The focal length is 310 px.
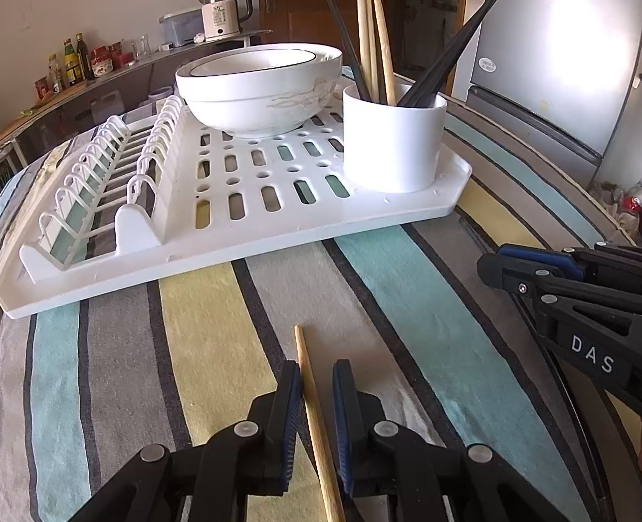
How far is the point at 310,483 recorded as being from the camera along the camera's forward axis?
93mm

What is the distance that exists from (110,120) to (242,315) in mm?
335

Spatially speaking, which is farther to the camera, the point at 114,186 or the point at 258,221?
the point at 114,186

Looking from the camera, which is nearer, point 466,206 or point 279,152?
point 466,206

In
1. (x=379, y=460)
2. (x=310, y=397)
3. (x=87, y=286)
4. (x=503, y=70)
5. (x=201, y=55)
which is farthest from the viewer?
(x=201, y=55)

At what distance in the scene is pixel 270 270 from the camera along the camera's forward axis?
0.164m

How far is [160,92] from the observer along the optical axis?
3.970ft

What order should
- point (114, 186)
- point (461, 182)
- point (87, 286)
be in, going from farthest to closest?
point (114, 186) → point (461, 182) → point (87, 286)

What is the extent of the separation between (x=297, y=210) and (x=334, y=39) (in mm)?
1667

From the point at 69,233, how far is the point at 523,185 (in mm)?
391

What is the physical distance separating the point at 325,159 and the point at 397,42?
10.952 ft

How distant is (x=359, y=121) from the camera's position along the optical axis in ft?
0.560

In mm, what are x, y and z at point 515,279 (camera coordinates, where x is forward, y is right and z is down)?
(131, 97, 7)

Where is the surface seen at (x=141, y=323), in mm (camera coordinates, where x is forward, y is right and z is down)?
(140, -95, 31)

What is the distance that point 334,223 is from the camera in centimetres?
16.6

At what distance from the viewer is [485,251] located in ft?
0.585

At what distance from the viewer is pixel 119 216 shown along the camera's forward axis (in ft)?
0.471

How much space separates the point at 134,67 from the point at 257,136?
3.411 feet

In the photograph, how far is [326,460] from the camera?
9.7 centimetres

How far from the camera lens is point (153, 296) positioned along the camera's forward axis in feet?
0.498

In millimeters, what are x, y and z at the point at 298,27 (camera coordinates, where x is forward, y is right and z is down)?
(1187, -106, -1160)

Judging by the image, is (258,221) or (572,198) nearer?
(258,221)

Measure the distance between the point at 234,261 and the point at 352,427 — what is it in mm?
118
